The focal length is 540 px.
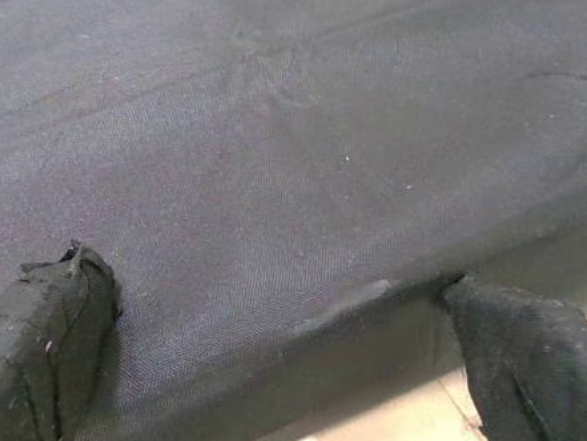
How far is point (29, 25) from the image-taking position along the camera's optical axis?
0.485 ft

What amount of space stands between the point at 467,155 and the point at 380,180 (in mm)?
20

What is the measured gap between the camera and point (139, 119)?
4.93 inches

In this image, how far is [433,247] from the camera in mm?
106

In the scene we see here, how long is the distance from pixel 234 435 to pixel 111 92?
0.09m

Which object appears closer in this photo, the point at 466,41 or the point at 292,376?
the point at 292,376

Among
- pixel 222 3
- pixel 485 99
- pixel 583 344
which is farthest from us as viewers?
pixel 222 3

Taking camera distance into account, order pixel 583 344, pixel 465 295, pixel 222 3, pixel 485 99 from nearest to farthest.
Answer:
pixel 583 344, pixel 465 295, pixel 485 99, pixel 222 3

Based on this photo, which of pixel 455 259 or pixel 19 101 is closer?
pixel 455 259

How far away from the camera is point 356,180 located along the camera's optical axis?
117mm

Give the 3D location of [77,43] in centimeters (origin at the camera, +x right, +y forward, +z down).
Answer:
(-5.9, 14.3, -4.9)

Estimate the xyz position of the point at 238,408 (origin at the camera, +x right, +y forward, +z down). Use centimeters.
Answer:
(-1.0, 9.8, 3.4)

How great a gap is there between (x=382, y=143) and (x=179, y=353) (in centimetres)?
6.3

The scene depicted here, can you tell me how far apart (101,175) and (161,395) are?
0.171 ft

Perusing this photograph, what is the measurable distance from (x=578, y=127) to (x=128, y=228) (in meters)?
0.10

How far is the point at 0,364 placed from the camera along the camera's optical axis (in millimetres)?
63

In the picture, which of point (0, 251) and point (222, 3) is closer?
point (0, 251)

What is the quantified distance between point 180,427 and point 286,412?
0.069 feet

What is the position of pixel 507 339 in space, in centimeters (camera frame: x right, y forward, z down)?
(3.2, 8.5, 1.8)

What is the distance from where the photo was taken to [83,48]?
0.14 m

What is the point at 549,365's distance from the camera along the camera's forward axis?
0.07m

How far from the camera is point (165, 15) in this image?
15.3 centimetres

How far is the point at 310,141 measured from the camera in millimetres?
122
